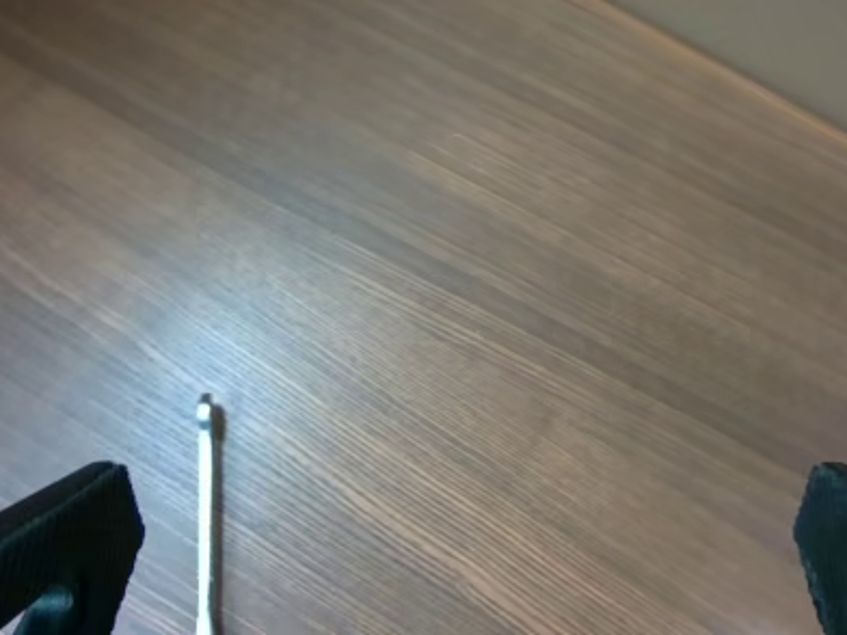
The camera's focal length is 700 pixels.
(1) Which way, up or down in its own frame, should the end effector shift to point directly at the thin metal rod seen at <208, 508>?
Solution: For pointing at the thin metal rod seen at <208, 508>, the required vertical shift in the gripper's frame is down.
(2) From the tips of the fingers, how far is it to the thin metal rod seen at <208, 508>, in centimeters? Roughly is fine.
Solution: The fingertips are 28 cm from the thin metal rod seen at <208, 508>.
